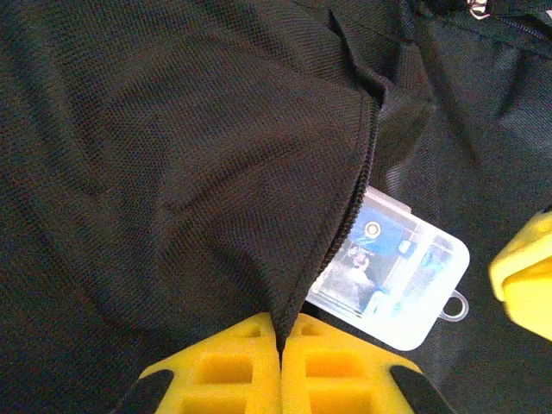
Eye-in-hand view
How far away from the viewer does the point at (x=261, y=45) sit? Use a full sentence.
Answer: In camera coordinates, the point at (x=261, y=45) has a depth of 11.5 centimeters.
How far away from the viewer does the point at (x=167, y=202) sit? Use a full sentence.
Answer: In camera coordinates, the point at (x=167, y=202) has a depth of 10.0 centimeters.
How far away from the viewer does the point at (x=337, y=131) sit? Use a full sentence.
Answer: In camera coordinates, the point at (x=337, y=131) has a depth of 10.1 centimeters.
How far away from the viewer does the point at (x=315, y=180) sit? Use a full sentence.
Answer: In camera coordinates, the point at (x=315, y=180) has a depth of 9.8 centimeters.
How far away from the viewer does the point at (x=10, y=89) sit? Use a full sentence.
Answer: In camera coordinates, the point at (x=10, y=89) has a depth of 9.6 centimeters.
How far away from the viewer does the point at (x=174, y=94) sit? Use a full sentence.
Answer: In camera coordinates, the point at (x=174, y=94) has a depth of 10.4 centimeters.
